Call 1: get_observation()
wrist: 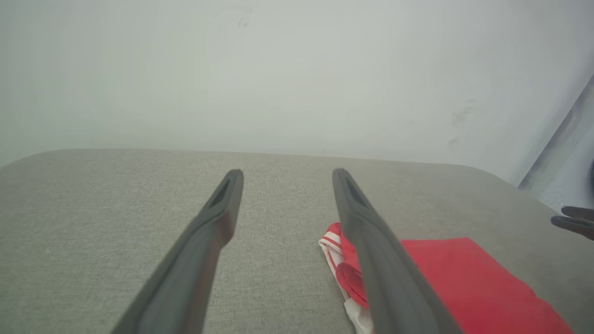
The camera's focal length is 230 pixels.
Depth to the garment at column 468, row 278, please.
23.9 cm
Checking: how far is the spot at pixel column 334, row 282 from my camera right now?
23.5 cm
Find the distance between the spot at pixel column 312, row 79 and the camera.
60.2 cm
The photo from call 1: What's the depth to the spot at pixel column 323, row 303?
21.5 cm
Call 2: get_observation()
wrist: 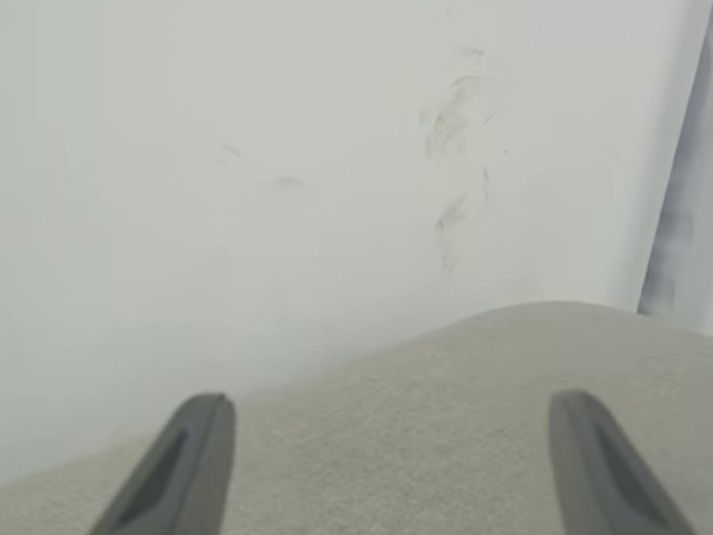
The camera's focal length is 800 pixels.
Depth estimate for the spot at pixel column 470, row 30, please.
71.0 cm
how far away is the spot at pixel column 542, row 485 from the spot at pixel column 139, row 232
31.0 cm
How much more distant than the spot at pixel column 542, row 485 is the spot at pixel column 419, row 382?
9.9 cm
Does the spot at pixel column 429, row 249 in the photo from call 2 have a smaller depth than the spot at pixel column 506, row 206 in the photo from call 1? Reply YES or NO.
NO
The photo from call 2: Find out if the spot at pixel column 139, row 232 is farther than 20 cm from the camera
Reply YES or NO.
YES
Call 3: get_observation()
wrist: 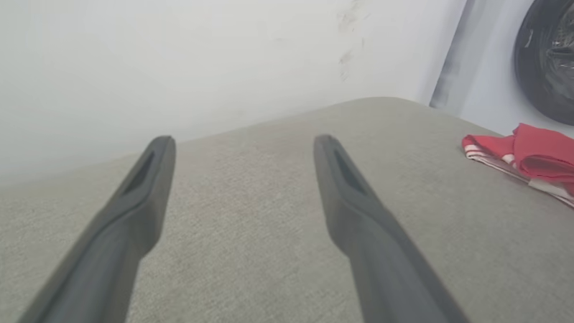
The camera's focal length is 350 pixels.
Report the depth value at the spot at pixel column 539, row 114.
105.0 cm
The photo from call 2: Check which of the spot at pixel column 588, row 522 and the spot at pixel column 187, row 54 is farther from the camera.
The spot at pixel column 187, row 54
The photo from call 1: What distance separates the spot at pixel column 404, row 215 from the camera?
35.1 cm
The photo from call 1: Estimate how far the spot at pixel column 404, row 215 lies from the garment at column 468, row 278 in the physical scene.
12.2 cm
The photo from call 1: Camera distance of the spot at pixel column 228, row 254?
24.3 cm
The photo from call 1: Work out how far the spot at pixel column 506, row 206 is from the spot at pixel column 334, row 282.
43.0 cm
